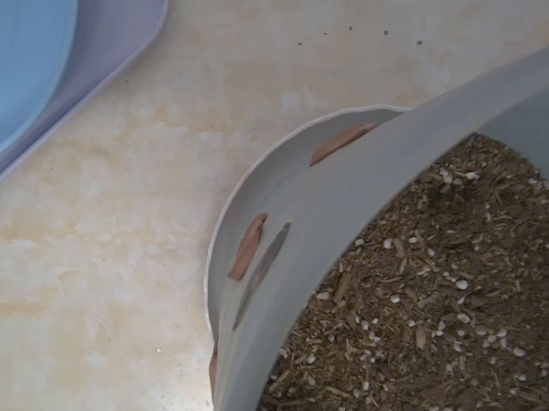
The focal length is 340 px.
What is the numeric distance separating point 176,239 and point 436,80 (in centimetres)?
19.2

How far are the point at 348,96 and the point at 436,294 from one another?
134mm

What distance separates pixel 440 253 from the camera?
0.473ft

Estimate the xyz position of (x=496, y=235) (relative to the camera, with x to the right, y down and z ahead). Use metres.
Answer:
(0.083, 0.012, 0.147)

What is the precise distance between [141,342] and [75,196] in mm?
106

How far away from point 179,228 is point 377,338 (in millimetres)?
135

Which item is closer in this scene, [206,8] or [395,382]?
[395,382]

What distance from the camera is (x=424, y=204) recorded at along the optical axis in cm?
14.1

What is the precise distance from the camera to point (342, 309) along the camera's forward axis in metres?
0.137

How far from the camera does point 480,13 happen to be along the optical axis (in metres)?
0.249

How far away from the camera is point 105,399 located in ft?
0.704

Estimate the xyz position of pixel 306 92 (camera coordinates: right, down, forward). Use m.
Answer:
(0.017, -0.065, 0.229)

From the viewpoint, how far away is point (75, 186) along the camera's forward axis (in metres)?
0.203

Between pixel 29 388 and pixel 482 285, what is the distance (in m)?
0.281

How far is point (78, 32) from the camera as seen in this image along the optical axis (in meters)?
0.198

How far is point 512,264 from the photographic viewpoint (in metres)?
0.149

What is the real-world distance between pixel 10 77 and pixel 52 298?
135 millimetres

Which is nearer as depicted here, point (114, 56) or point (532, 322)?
point (532, 322)

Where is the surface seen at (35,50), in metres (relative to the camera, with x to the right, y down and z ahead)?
(-0.144, -0.088, 0.190)

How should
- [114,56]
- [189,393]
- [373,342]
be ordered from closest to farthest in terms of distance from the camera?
[373,342] → [114,56] → [189,393]

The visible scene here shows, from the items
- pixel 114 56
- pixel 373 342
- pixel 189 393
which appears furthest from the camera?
pixel 189 393

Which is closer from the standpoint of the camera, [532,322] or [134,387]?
[532,322]

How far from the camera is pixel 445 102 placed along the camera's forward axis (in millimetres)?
71
